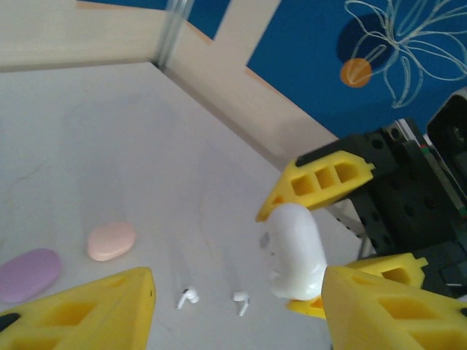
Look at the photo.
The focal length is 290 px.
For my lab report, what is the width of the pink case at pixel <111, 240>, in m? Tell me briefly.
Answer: In reality, the pink case at pixel <111, 240> is 0.042 metres wide.
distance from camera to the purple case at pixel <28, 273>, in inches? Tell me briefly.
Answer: The depth of the purple case at pixel <28, 273> is 11.4 inches.
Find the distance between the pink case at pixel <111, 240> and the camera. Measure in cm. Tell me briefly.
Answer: In this image, the depth of the pink case at pixel <111, 240> is roughly 35.5 centimetres.
